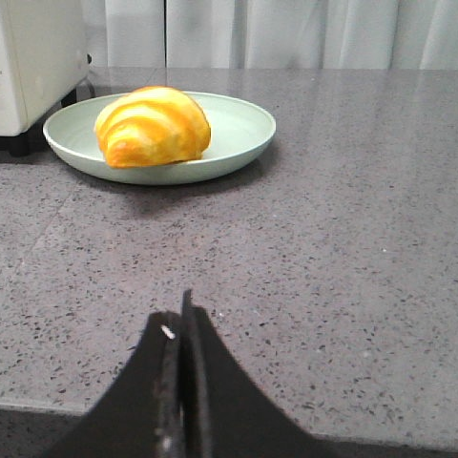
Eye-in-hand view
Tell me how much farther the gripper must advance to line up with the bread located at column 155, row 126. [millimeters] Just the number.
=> 203
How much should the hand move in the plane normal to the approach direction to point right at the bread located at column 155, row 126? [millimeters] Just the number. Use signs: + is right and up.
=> (-14, 21)
